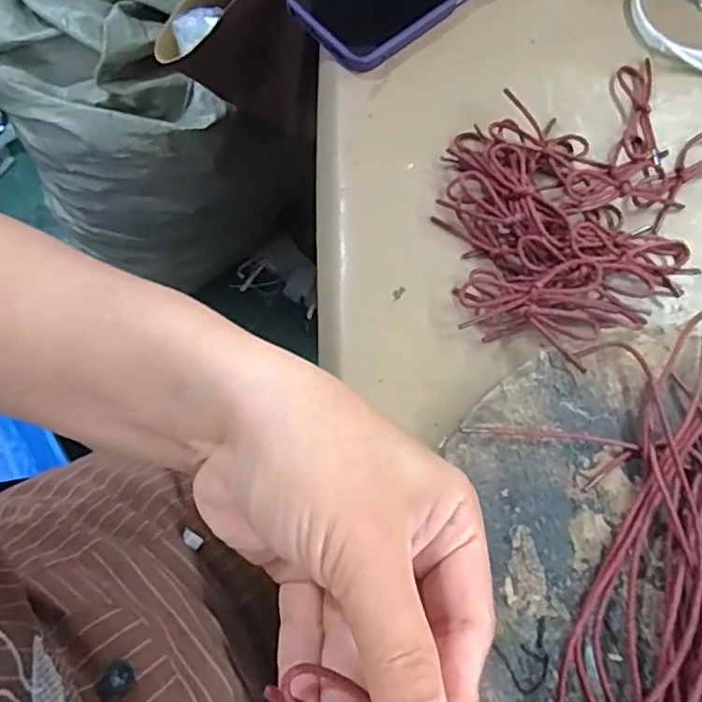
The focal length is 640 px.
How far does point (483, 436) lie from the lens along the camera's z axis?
322 mm

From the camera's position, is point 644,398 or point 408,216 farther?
point 408,216

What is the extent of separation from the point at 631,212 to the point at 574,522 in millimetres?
188

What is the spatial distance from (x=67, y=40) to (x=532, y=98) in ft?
1.931

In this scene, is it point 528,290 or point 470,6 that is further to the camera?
point 470,6

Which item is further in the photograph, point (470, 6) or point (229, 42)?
point (229, 42)

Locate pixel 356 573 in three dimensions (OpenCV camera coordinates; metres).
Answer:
(0.001, 0.057, 0.166)

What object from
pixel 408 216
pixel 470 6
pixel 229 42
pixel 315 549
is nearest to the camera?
pixel 315 549

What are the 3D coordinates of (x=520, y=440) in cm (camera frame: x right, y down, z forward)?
(8.4, 4.5, 32.3)

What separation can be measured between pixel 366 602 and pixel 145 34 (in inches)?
28.19

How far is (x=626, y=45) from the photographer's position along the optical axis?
16.13 inches

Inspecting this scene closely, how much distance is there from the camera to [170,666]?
1.084 feet

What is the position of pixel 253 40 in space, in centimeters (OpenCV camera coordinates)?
(-9.3, -29.5, 59.9)

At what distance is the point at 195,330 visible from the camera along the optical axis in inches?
7.51

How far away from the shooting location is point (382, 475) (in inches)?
6.97

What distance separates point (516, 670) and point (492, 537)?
5.7cm

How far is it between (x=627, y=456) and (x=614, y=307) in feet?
0.263

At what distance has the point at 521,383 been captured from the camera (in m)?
0.331

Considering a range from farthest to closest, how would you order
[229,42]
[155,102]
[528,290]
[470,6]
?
[155,102], [229,42], [470,6], [528,290]

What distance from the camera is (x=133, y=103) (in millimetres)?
724

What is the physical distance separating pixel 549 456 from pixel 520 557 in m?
0.051

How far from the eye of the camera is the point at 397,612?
0.164 metres

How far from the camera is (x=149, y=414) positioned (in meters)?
0.202
